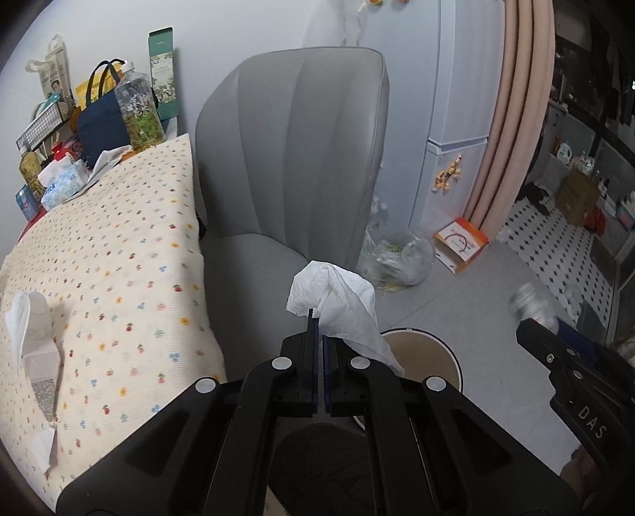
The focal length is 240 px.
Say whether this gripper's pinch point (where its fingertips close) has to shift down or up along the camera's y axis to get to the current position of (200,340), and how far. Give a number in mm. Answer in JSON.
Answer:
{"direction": "down", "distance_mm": 31}

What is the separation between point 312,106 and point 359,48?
145mm

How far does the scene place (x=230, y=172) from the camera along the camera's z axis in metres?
0.544

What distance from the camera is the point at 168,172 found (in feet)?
1.061

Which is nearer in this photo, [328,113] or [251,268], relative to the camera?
[328,113]

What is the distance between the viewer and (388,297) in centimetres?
99.3

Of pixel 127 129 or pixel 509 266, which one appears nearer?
pixel 127 129

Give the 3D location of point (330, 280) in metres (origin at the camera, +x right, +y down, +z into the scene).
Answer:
(0.006, 0.012, 0.110)

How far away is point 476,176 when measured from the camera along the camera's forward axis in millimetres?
989

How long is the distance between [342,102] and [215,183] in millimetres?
378

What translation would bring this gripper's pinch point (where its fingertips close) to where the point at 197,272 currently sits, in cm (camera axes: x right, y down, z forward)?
(-11.6, -1.7, 8.6)

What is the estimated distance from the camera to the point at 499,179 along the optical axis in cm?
88.4

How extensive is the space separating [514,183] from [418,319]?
77.9 centimetres

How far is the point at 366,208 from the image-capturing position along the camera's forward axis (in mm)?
343

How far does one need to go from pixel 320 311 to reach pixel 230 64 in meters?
0.998

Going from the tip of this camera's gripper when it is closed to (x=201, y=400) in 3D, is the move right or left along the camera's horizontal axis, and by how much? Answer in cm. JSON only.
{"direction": "left", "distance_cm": 3.5}

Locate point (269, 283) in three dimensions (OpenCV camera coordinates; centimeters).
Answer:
(-10.7, 6.6, 53.7)

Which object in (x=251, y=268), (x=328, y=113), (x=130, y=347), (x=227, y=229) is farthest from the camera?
(x=227, y=229)

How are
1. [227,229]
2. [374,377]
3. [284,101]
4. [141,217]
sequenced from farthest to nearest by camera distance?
1. [227,229]
2. [284,101]
3. [141,217]
4. [374,377]

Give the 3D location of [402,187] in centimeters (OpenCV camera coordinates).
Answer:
(35.5, -28.0, 95.3)

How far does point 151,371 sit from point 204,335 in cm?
5.6

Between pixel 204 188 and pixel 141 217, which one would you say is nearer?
pixel 141 217

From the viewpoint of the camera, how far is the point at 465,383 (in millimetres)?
709

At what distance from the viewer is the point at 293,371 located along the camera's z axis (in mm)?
77

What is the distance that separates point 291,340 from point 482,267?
1.301 meters

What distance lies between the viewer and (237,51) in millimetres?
651

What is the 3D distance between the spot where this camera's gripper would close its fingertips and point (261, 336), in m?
0.364
